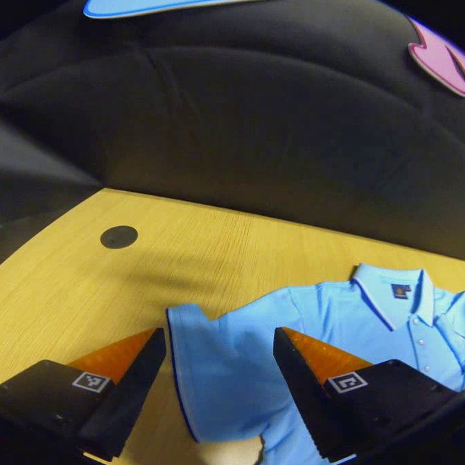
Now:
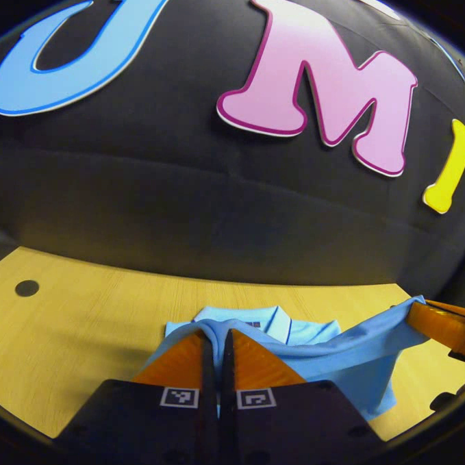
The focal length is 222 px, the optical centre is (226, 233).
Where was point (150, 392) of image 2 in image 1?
on the gripper
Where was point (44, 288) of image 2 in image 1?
[144, 237]
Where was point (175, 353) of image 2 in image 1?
on the gripper
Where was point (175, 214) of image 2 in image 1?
[366, 141]
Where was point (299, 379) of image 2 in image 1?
on the gripper
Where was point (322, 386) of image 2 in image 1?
on the gripper
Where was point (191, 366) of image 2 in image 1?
on the gripper
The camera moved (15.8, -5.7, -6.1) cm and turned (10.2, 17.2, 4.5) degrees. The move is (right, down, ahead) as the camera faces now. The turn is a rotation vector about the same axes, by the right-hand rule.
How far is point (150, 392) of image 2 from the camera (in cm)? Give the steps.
In image 1: it moves with the camera, so can't triangulate
Estimated depth ≈ 5.8 cm
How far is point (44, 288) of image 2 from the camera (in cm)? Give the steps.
In image 1: (144, 237)
Lens distortion: too large to triangulate
Estimated depth ≈ 28.3 cm
